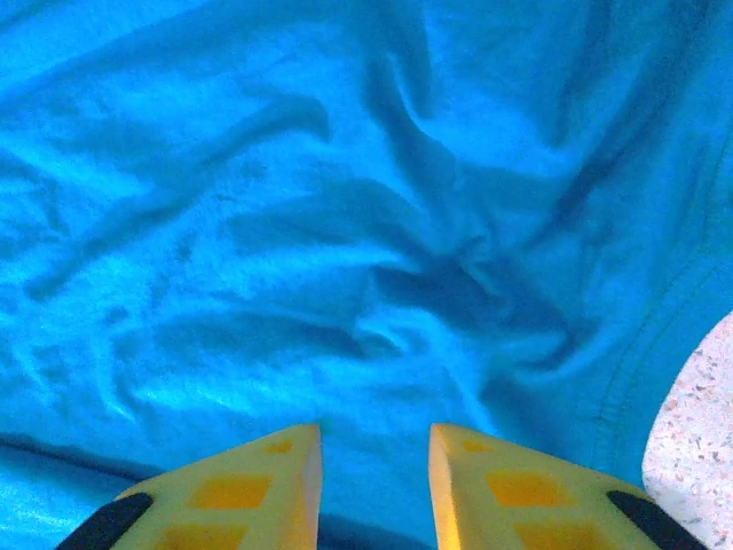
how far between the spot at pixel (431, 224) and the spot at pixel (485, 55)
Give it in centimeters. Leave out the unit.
5.5
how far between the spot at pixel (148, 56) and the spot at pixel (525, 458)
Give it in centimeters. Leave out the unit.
16.7
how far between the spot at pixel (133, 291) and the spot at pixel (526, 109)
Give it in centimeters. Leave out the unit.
15.6
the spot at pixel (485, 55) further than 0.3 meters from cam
no
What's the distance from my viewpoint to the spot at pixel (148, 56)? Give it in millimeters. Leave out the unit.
152
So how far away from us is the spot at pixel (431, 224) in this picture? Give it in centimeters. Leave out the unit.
15.5
